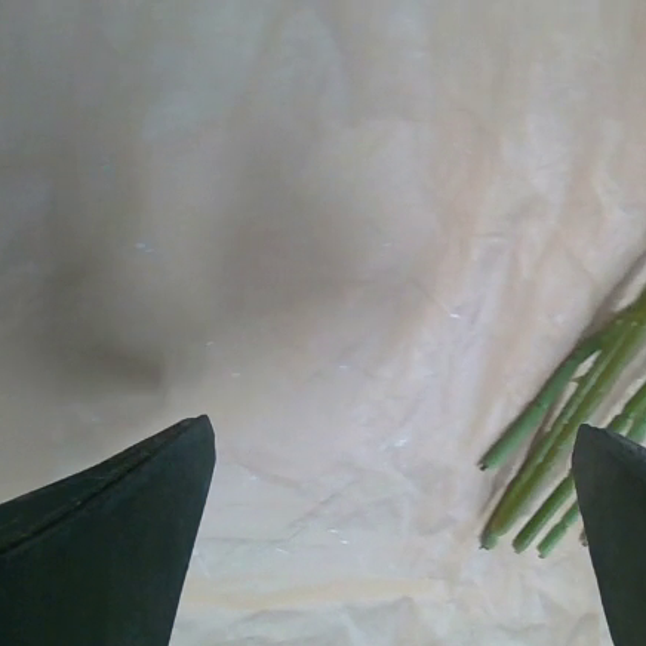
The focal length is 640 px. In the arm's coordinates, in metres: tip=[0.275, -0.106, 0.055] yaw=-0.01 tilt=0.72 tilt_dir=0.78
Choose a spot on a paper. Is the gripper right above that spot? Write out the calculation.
Paper: at (280, 215)
Going straight down, the gripper lands at: (319, 382)
Offset right in the picture ≈ -0.010 m
Offset up in the picture ≈ 0.049 m
Picture right, in the arm's axes = (cos(yaw), sin(yaw)) = (cos(-0.01), sin(-0.01)) = (1.000, -0.010)
Picture up, in the arm's axes = (-sin(yaw), cos(yaw)) = (0.010, 1.000)
Move = offset right · picture right + offset up · picture up = -0.010 · (1.000, -0.010) + 0.049 · (0.010, 1.000) = (-0.010, 0.049) m
Target = tip + move = (0.275, -0.106) + (-0.010, 0.049) = (0.265, -0.057) m
Distance to move = √((-0.010)² + 0.049²) = 0.050 m
Lined up (within 0.02 m)? 0.050 ≥ 0.02, so no
